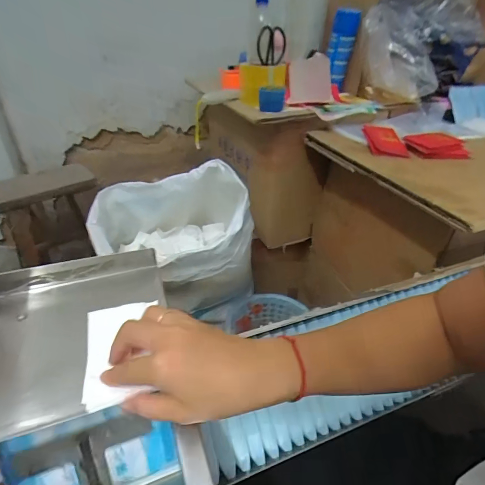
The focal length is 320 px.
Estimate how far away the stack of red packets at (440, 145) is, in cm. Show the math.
Edge pixels: (405, 145), (464, 145)
Real span ~ 13.1 cm
Span in pixels = 464 - 405 = 59 px
Depth = focal length * real span / span in pixels = 320 * 13.1 / 59 = 71.1 cm
